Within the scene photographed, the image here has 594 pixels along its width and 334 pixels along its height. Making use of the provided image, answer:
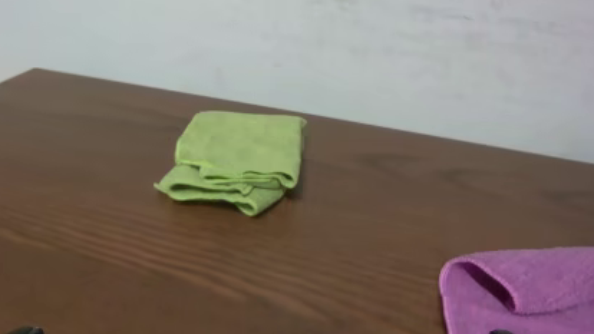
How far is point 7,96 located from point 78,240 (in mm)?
347

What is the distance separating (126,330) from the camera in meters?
0.295

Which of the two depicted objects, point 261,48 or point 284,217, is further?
point 261,48

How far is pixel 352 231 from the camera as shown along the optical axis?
41.7cm

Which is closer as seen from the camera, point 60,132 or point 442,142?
point 60,132

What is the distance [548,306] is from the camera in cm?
35.4

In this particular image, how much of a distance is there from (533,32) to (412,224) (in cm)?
29.3

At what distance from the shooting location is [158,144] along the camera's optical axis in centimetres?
52.1

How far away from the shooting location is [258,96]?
0.670 m

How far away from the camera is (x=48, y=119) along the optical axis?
21.60 inches

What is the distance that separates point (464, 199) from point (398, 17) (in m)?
0.242

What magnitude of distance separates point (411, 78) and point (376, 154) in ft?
0.415

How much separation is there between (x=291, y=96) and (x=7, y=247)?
41.3 cm

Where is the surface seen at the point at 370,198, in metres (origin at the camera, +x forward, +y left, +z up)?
(0.466, -0.072, -0.032)

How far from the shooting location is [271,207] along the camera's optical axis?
43.6cm

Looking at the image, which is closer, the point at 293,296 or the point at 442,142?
the point at 293,296

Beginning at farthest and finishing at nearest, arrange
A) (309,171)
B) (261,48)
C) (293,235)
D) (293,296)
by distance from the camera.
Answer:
(261,48), (309,171), (293,235), (293,296)

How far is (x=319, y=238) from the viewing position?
0.402m

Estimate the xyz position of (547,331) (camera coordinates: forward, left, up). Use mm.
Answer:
(337, -176, -117)

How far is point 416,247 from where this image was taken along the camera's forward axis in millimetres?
407

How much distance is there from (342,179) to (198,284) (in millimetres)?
209

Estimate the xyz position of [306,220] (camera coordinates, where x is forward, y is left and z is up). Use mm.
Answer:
(425, -8, -49)

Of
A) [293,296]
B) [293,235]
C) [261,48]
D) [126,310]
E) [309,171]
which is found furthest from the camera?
[261,48]
